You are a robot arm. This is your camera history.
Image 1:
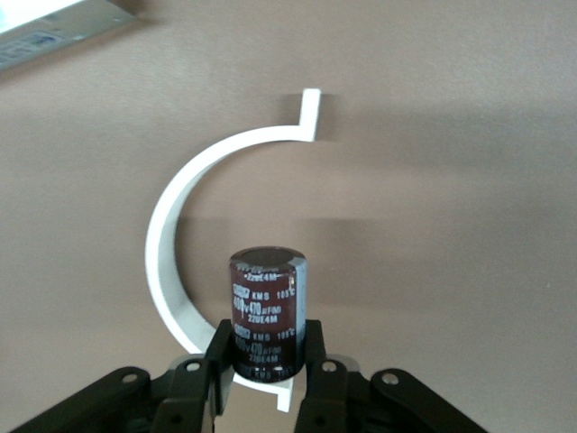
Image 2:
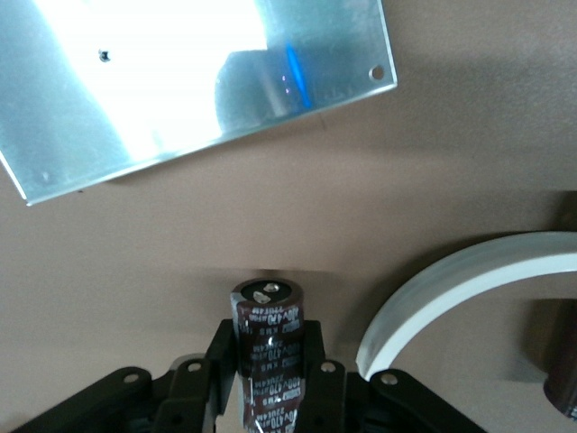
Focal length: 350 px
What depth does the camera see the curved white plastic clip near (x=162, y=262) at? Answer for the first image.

The camera depth at the curved white plastic clip near (x=162, y=262) is 0.204 m.

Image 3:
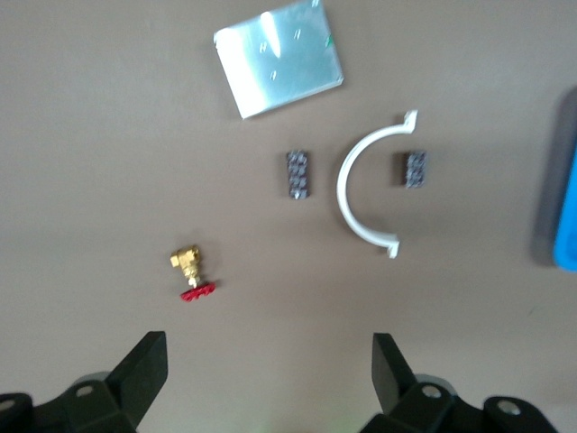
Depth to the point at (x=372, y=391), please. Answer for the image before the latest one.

From the lens, the point at (x=372, y=391) is about 0.108 m away.

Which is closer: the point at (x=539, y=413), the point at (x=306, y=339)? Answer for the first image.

Of the two, the point at (x=539, y=413) and the point at (x=306, y=339), the one nearest the camera is the point at (x=306, y=339).

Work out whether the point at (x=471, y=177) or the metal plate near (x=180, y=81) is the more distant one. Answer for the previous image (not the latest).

Of the point at (x=471, y=177) and the metal plate near (x=180, y=81), the more distant from the viewpoint is the point at (x=471, y=177).

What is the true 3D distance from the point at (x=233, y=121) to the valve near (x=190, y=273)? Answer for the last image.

The Euclidean distance from the point at (x=233, y=121) to the valve near (x=190, y=273) measures 0.222 m.

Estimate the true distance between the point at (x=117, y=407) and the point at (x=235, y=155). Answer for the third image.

A straight line from the point at (x=117, y=407) to the point at (x=235, y=155) would be 0.411 m long.

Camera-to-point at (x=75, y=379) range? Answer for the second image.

The depth of the point at (x=75, y=379) is 0.200 m.

